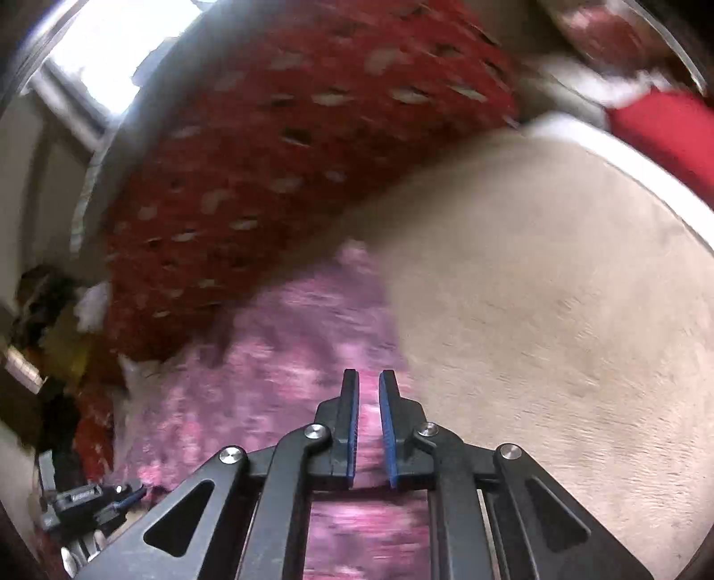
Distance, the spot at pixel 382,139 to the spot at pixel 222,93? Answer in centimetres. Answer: 21.5 cm
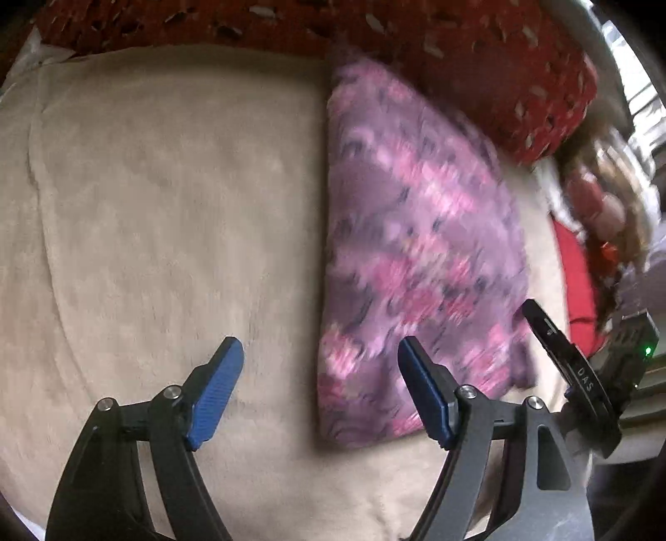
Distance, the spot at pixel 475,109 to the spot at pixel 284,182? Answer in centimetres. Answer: 39.3 cm
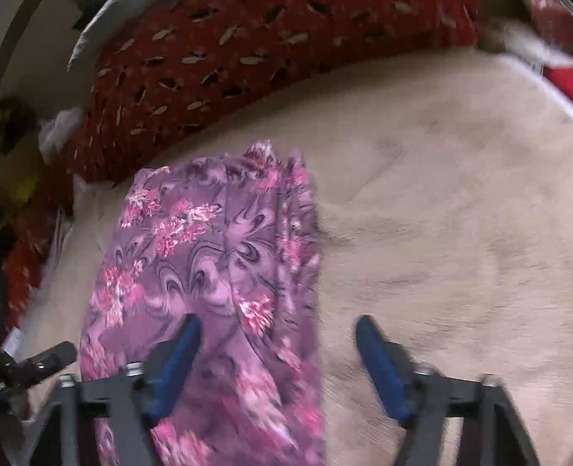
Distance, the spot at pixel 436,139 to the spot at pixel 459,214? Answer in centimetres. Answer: 8.3 cm
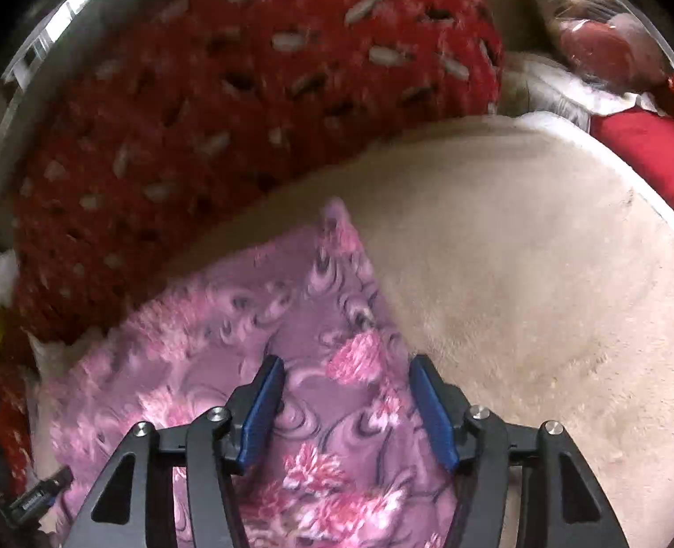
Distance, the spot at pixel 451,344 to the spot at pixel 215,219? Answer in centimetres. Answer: 30.2 cm
